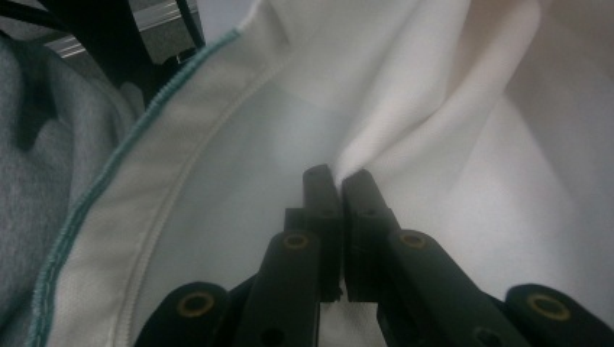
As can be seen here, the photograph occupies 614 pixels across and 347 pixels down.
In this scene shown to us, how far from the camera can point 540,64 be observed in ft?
0.558

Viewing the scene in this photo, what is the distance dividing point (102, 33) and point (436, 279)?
1.296 ft

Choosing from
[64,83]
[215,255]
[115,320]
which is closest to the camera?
[115,320]

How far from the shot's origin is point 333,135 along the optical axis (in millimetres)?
164

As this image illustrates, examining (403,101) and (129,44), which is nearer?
(403,101)

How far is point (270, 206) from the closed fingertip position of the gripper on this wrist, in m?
0.048

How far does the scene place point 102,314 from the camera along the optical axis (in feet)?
0.393

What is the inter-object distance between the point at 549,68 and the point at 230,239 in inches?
7.48

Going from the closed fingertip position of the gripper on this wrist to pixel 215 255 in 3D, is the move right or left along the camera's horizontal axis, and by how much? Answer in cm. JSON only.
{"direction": "left", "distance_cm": 5.1}

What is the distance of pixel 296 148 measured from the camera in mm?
163

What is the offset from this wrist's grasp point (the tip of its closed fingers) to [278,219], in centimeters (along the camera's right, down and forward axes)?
(-2.2, 1.3, 3.4)

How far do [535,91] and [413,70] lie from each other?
78 millimetres

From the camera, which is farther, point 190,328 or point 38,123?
point 38,123

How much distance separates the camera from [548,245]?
0.432 feet

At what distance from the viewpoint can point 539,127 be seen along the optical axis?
0.161 meters

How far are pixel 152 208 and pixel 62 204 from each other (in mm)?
105

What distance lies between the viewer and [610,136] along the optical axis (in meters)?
0.144

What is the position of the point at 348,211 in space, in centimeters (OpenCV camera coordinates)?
(1.1, 1.0, 8.4)

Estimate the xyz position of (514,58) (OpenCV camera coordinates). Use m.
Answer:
(0.106, -0.059, 0.157)

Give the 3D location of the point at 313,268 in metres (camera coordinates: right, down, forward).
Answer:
(0.002, 0.019, 0.063)

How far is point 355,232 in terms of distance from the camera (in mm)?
77

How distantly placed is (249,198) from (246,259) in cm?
2.9

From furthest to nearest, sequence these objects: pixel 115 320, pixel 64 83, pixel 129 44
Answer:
1. pixel 129 44
2. pixel 64 83
3. pixel 115 320

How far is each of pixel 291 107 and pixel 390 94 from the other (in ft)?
0.174

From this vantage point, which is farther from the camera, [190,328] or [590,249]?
[590,249]

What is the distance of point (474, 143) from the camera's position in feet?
0.513

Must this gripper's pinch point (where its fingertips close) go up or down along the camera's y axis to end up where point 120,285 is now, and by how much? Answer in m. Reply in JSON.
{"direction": "down", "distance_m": 0.038}
